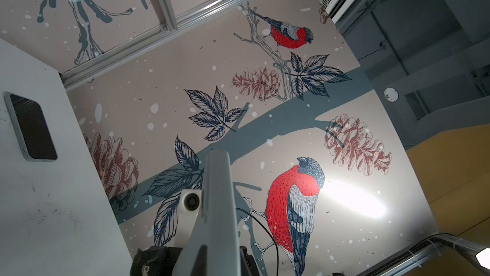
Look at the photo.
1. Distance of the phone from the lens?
43.6 centimeters
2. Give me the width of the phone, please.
6.9 centimeters
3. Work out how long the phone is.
15.1 centimeters
